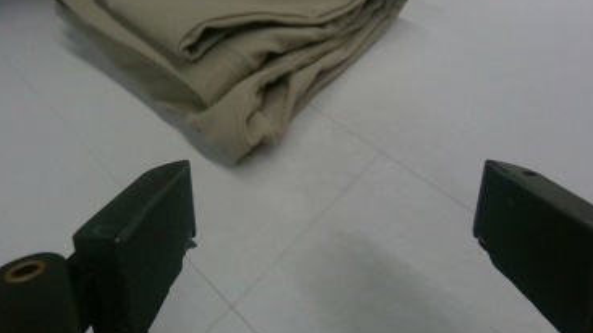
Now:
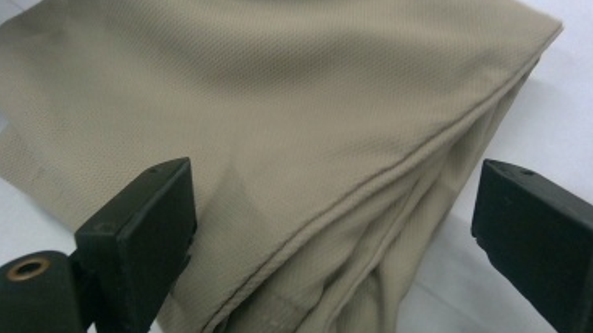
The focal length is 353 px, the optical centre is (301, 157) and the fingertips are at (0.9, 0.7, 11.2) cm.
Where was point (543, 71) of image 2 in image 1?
[411, 15]
